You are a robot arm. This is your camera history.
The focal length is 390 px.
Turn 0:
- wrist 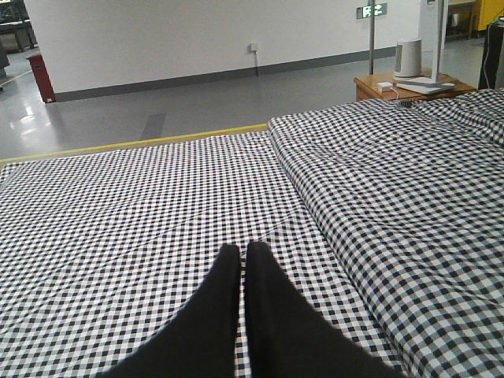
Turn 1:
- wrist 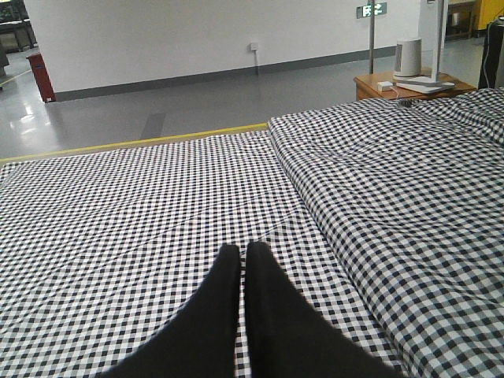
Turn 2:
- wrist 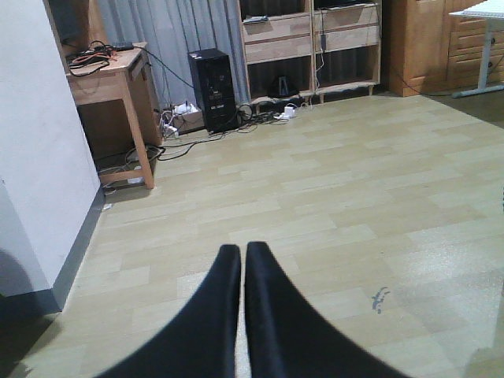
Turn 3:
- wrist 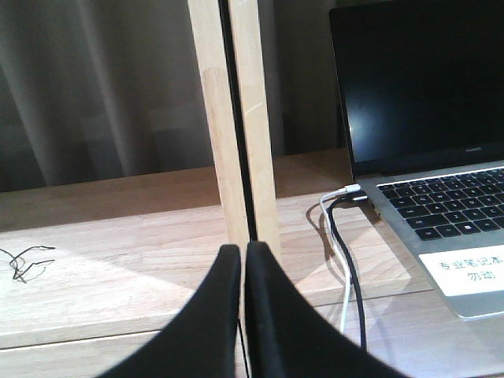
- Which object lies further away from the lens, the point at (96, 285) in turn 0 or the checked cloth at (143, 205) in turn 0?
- the checked cloth at (143, 205) in turn 0
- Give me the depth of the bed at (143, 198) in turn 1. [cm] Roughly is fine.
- 116 centimeters
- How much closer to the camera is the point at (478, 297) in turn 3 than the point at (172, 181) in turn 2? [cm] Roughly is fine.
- 209 centimeters
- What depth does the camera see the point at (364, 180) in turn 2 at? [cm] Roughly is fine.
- 209 centimeters
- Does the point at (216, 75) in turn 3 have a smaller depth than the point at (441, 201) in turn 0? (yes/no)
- yes
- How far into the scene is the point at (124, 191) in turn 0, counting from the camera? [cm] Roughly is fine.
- 122 centimeters
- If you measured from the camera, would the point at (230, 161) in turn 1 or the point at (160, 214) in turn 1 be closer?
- the point at (160, 214) in turn 1
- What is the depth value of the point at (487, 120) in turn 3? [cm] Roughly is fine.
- 49 centimeters
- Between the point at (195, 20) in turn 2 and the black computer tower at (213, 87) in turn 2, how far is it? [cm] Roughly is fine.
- 85 centimeters
